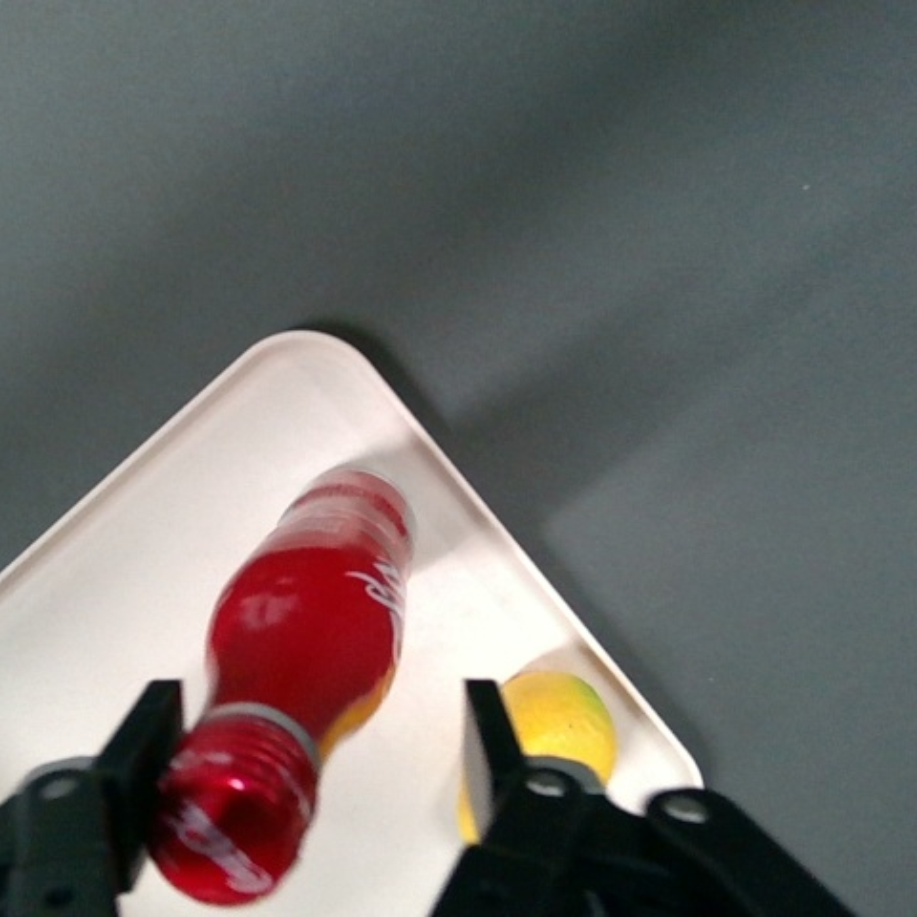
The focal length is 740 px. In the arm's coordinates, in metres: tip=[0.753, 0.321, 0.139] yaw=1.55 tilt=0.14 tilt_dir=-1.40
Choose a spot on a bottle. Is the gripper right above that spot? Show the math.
Bottle: at (306, 621)
Where the gripper would land: (313, 712)
Offset right in the picture: about -0.003 m
Offset up in the picture: about 0.015 m
Picture right, in the arm's axes = (cos(yaw), sin(yaw)) = (cos(1.55), sin(1.55)) = (0.021, 1.000)
Picture up, in the arm's axes = (-sin(yaw), cos(yaw)) = (-1.000, 0.021)
Move = offset right * picture right + offset up * picture up = -0.003 * (0.021, 1.000) + 0.015 * (-1.000, 0.021) = (-0.015, -0.003) m
Goal = tip + move = (0.753, 0.321) + (-0.015, -0.003) = (0.738, 0.318) m
Distance to move = sqrt((-0.015)^2 + (-0.003)^2) = 0.015 m
Lined up (within 0.02 m)? 0.015 < 0.02, so yes
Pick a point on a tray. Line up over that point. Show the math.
Tray: at (31, 673)
Where the gripper would land: (313, 712)
Offset right in the picture: about -0.164 m
Offset up in the picture: about -0.069 m (measured parallel to the ground, though from here the point appears above the landing spot)
Picture right, in the arm's axes = (cos(yaw), sin(yaw)) = (cos(1.55), sin(1.55)) = (0.021, 1.000)
Picture up, in the arm's axes = (-sin(yaw), cos(yaw)) = (-1.000, 0.021)
Move = offset right * picture right + offset up * picture up = -0.164 * (0.021, 1.000) + (-0.069) * (-1.000, 0.021) = (0.066, -0.165) m
Goal = tip + move = (0.753, 0.321) + (0.066, -0.165) = (0.819, 0.156) m
Distance to move = sqrt(0.066^2 + (-0.165)^2) = 0.178 m
Lined up before the move (within 0.02 m)? 0.178 >= 0.02, so no
